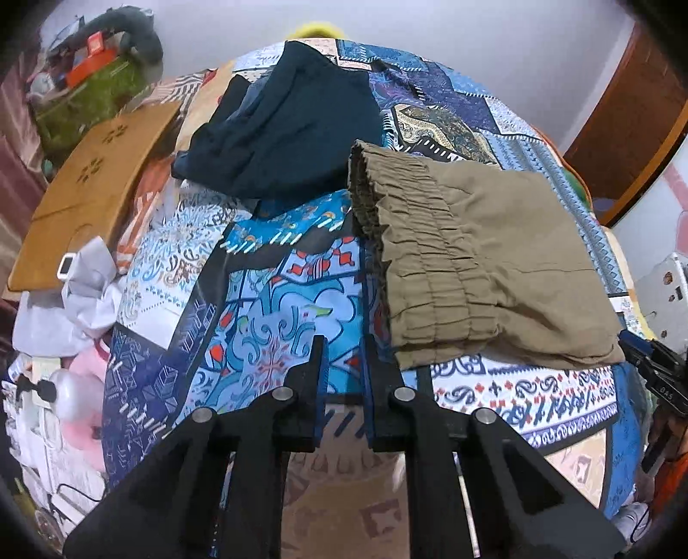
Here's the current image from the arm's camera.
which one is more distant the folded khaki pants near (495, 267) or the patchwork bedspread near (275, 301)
the patchwork bedspread
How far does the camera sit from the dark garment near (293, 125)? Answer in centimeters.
31.5 centimeters
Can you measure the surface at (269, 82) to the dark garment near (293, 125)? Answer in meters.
0.097 meters
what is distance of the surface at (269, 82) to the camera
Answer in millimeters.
310 millimeters
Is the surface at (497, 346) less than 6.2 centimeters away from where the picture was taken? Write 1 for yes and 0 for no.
0
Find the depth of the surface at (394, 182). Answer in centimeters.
15.6 centimeters
